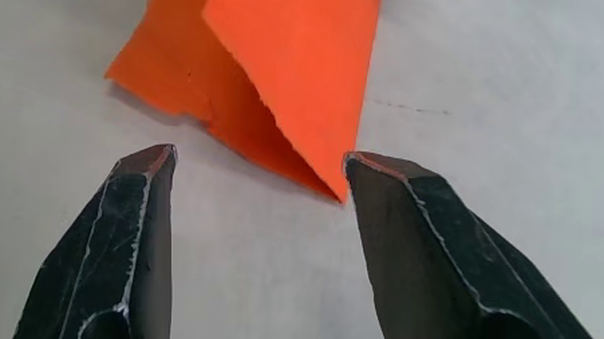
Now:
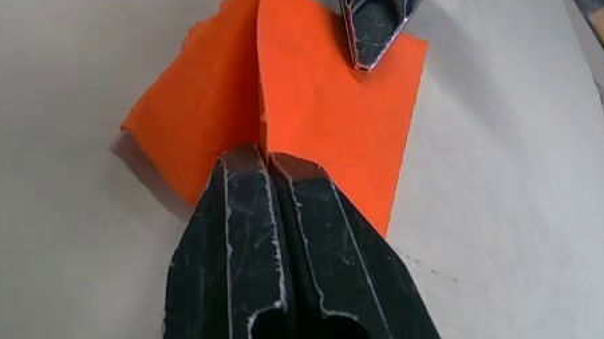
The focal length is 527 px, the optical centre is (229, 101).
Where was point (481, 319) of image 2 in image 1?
[479, 137]
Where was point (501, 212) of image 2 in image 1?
[500, 44]
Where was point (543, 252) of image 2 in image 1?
[557, 68]
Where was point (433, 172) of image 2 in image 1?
[411, 29]
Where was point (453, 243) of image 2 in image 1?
[441, 82]
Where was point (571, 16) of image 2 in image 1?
out of view
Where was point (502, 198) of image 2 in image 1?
[502, 32]
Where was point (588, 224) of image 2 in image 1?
out of view
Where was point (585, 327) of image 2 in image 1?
out of view
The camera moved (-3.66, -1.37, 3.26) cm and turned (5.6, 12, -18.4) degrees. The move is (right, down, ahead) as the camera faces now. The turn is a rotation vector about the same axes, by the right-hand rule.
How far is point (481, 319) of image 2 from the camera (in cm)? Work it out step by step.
In image 1: (479, 137)
Lens distortion: small
Without the rotation = (479, 137) rotated by (-5.6, -12, 18.4) degrees = (329, 241)
Shift in x = 329 - 481 = -152 px
Pixels from centre = 329 - 229 = 100 px
Depth = (focal length * move right - pixels from centre * move ahead) / shift = (527 * (-3.66) - 100 * 3.26) / (-152) = (-1928.82 - 326) / (-152) = -2254.82 / (-152) = 14.8 cm
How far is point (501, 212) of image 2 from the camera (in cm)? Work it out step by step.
In image 1: (500, 44)
Lens distortion: small
Without the rotation = (500, 44) rotated by (-5.6, -12, 18.4) degrees = (370, 162)
Shift in x = 370 - 501 = -131 px
Pixels from centre = 370 - 229 = 141 px
Depth = (focal length * move right - pixels from centre * move ahead) / shift = (527 * (-3.66) - 141 * 3.26) / (-131) = (-1928.82 - 459.66) / (-131) = -2388.48 / (-131) = 18.2 cm
